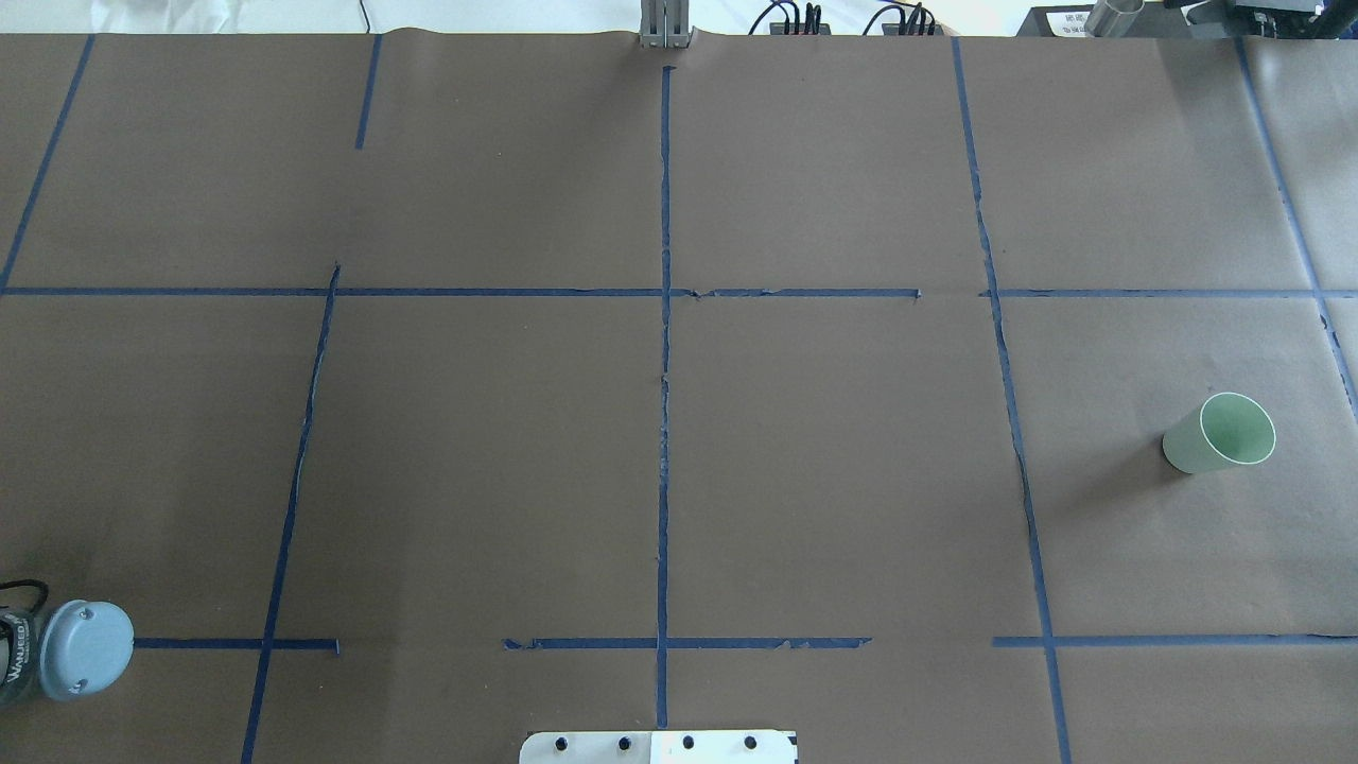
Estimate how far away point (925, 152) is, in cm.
97.5
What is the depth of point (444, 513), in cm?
80.0
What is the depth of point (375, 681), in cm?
73.9
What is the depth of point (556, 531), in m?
0.796
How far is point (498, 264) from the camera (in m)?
0.909
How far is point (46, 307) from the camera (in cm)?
88.8
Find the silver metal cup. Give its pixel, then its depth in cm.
(1108, 18), 107.7 cm
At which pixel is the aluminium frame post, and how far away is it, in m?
(663, 23), 0.991 m
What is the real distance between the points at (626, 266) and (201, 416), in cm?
51.0
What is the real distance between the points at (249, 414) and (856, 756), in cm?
74.1
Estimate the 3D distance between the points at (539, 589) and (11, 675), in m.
0.416
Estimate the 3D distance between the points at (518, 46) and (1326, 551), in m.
1.147
